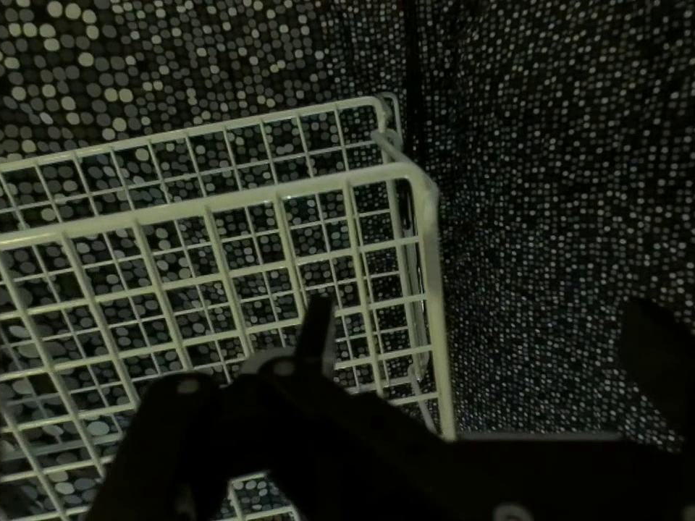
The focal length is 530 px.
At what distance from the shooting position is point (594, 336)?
1.495 feet

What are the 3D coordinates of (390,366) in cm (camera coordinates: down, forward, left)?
(13.1, 65.1, -5.4)

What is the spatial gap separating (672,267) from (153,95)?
475 mm

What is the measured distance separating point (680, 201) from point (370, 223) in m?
0.306

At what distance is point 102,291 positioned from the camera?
590 millimetres

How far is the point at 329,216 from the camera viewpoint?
57.2cm

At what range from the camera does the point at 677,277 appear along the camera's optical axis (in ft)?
1.247

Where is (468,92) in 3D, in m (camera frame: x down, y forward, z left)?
(-0.158, 0.497, -0.114)

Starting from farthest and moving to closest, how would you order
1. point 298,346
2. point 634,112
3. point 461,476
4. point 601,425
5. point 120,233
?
point 120,233, point 601,425, point 634,112, point 298,346, point 461,476

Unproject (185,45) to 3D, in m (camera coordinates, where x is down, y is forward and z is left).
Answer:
(-0.202, 0.510, 0.152)

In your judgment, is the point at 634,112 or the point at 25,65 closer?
the point at 634,112

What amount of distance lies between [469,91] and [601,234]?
0.181m

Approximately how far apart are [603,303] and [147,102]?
45.6 cm

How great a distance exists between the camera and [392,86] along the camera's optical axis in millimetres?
546

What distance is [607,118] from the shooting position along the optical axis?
0.398 meters

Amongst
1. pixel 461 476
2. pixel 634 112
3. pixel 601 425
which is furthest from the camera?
pixel 601 425

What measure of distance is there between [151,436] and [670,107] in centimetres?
39.8

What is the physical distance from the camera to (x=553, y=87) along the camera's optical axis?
424mm

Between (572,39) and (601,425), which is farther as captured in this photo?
(601,425)

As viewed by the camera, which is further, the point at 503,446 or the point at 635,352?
the point at 635,352

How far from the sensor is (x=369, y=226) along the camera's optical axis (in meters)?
0.589

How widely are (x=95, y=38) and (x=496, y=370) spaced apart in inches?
20.19

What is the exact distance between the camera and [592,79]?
1.323 feet
